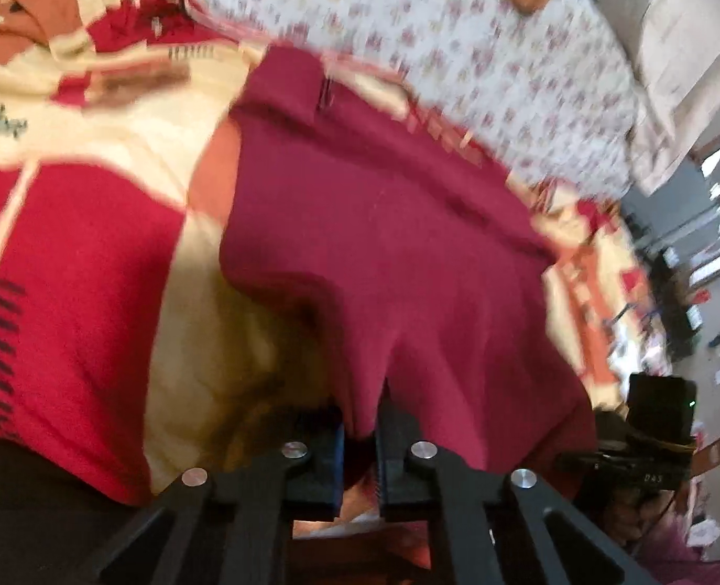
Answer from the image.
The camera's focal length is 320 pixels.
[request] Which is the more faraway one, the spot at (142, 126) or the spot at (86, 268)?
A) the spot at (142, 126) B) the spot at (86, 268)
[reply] A
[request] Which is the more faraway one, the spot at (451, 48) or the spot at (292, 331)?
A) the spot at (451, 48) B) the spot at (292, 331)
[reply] A
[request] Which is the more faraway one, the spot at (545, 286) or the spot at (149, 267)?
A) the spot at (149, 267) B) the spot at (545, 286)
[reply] B
